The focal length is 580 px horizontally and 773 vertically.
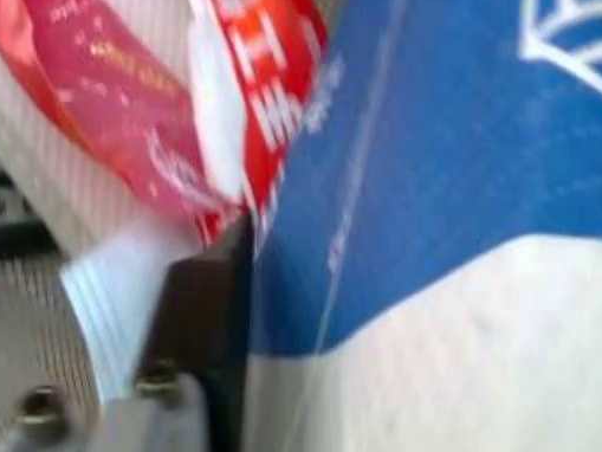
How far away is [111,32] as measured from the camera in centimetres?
18.2

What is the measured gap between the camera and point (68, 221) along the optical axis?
0.574ft

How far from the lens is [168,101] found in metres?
0.178

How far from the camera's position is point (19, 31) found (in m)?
0.175

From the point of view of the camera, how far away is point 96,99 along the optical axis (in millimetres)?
174

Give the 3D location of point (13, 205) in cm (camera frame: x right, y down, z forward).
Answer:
(-9.9, -0.5, 19.6)

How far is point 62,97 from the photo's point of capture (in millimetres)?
172

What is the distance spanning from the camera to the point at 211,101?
0.558ft

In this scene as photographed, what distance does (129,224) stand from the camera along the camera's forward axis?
0.170 m

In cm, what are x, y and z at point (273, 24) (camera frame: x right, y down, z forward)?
(-0.8, -4.4, 17.1)

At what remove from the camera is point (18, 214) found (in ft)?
0.645

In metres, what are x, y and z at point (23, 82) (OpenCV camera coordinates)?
(-0.086, -0.033, 0.179)
